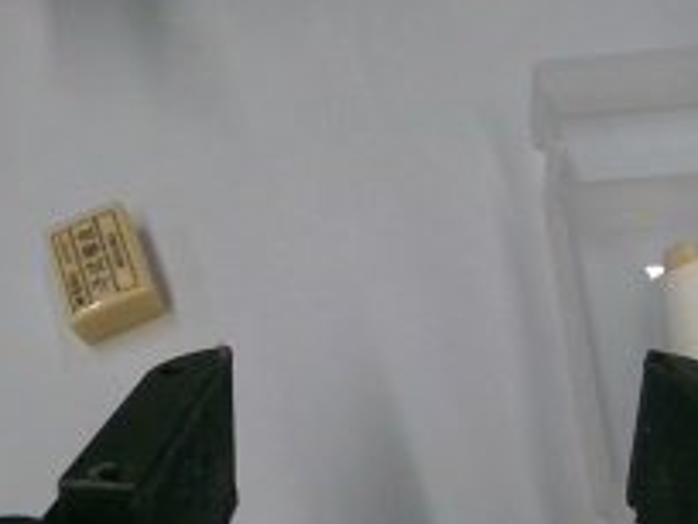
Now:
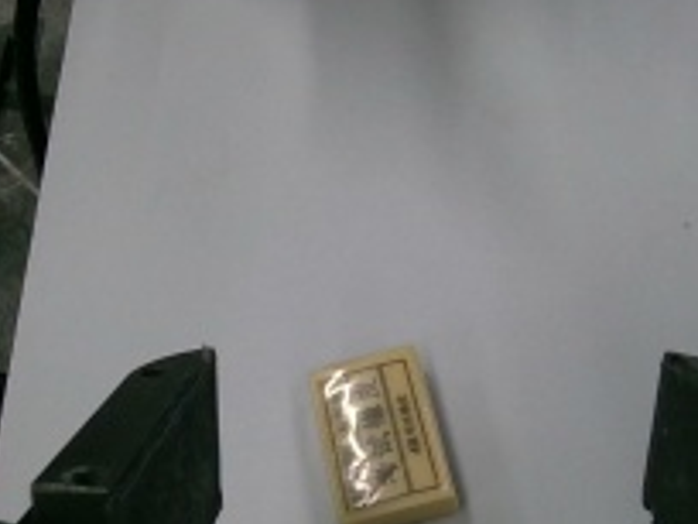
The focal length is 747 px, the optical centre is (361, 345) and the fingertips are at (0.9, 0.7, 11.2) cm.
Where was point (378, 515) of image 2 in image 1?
[96, 311]
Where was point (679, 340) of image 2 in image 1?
[335, 191]
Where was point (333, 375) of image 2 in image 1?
[61, 229]
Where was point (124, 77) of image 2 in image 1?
out of view
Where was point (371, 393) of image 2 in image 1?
[89, 235]
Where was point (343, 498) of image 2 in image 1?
[72, 306]
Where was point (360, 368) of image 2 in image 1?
[80, 221]
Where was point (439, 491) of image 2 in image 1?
[139, 288]
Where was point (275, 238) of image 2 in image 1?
[23, 152]
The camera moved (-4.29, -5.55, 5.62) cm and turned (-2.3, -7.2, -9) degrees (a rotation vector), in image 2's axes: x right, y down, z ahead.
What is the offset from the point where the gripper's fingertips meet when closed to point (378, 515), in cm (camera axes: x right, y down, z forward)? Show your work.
Match in image 1: (96, 311)
Lens distortion: small
With the camera's turn undone = (96, 311) rotated by (2.3, 7.2, 9) degrees = (207, 250)
Disparity in y = 250 - 515 = -265 px
Pixels from centre = 250 - 345 = -95 px
Depth = (focal length * move down - pixels from centre * move ahead) / disparity = (747 * (-5.55) - (-95) * 5.62) / (-265) = (-4145.85 - (-533.9)) / (-265) = -3611.95 / (-265) = 13.6 cm
Right of the camera = (x - centre x) * depth / focal length = (378 - 361) * 13.6 / 747 = 0.3 cm
Down from the camera = (y - centre y) * depth / focal length = (515 - 345) * 13.6 / 747 = 3.1 cm
Offset = (right, down, depth) - fingertips = (0.3, 3.1, 13.6) - (0.9, 0.7, 11.2) = (-0.6, 2.4, 2.4) cm
Would the fingertips close on that exact spot? no
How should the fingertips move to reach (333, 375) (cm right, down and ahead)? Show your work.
Match in image 1: (61, 229)
Lens distortion: small
With the camera's turn undone = (61, 229) rotated by (2.3, 7.2, 9) degrees = (186, 166)
Disparity in y = 166 - 375 = -209 px
Pixels from centre = 166 - 345 = -179 px
Depth = (focal length * move down - pixels from centre * move ahead) / disparity = (747 * (-5.55) - (-179) * 5.62) / (-209) = (-4145.85 - (-1005.98)) / (-209) = -3139.87 / (-209) = 15.0 cm
Right of the camera = (x - centre x) * depth / focal length = (333 - 361) * 15.0 / 747 = -0.6 cm
Down from the camera = (y - centre y) * depth / focal length = (375 - 345) * 15.0 / 747 = 0.6 cm
Offset = (right, down, depth) - fingertips = (-0.6, 0.6, 15.0) - (0.9, 0.7, 11.2) = (-1.5, -0.1, 3.8) cm
Would the fingertips close on that exact spot? no
